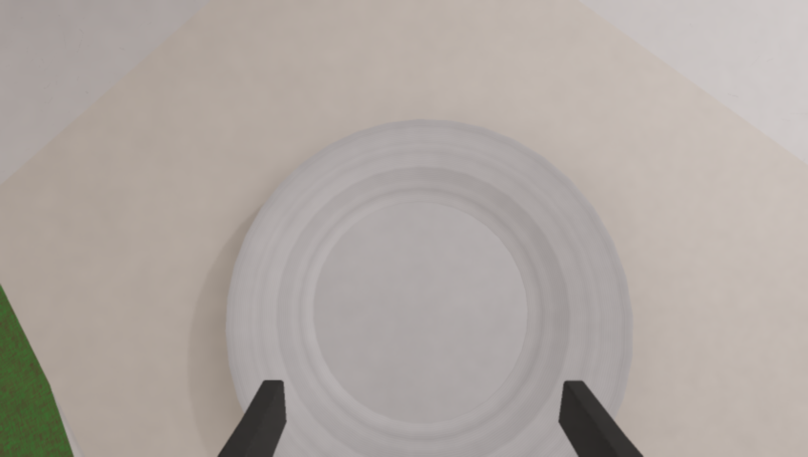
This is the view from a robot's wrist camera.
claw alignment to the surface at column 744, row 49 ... right by 20.7 cm; up by 13.9 cm
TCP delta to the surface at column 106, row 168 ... left by 23.5 cm; up by 6.4 cm; forward by 18.4 cm
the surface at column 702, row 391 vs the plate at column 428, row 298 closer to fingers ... the plate
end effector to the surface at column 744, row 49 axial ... 13.6 cm
